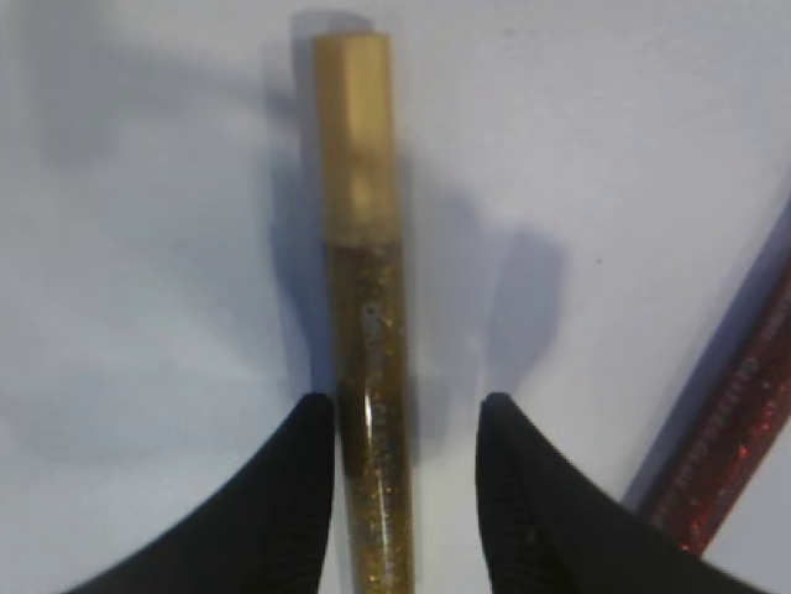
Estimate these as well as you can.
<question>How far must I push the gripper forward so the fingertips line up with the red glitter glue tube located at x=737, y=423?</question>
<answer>0.7 cm</answer>
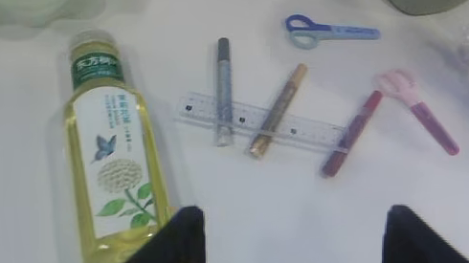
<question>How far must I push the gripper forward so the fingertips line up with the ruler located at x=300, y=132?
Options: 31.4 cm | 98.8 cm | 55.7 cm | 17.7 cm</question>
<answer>31.4 cm</answer>
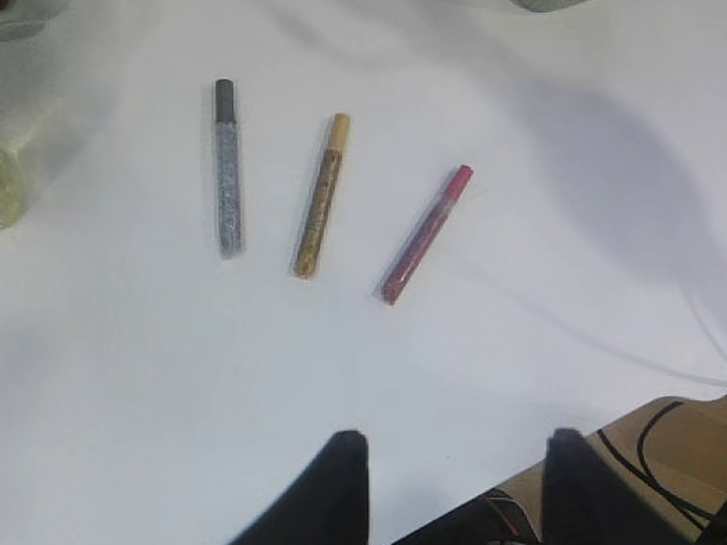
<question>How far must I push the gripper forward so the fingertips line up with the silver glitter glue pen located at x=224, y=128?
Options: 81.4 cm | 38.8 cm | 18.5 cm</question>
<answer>38.8 cm</answer>
